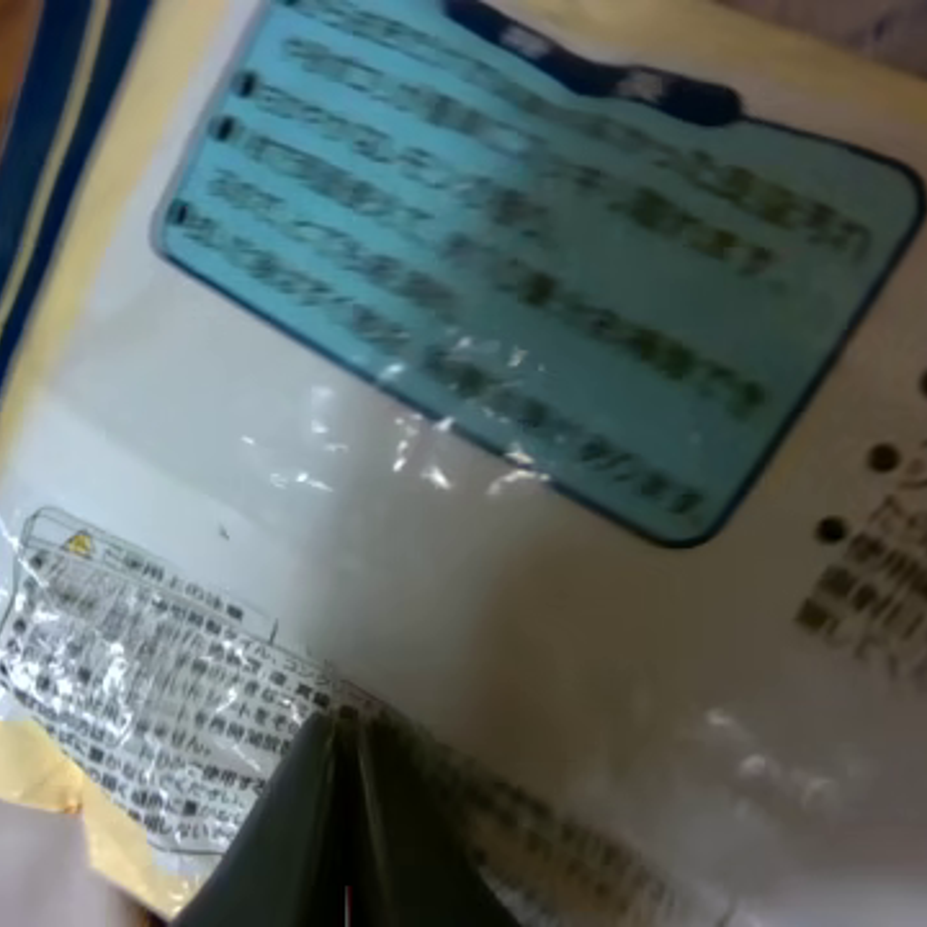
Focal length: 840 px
Would the jaws have to travel up or down in the wrist-cam image to be aimed directly at the packet at (549, 382)?
up
Figure out whether the packet at (549, 382) lies left or right of the hand.
right
Need depth of the packet at (549, 382) from the camera. Use cm. Digits only.
9
